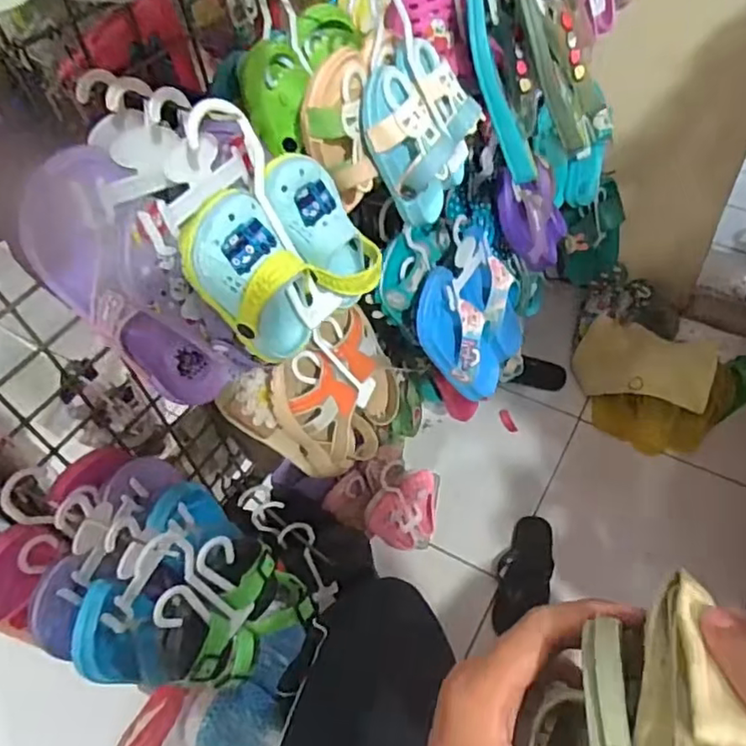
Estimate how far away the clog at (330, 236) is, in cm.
43.4
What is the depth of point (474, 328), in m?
0.73
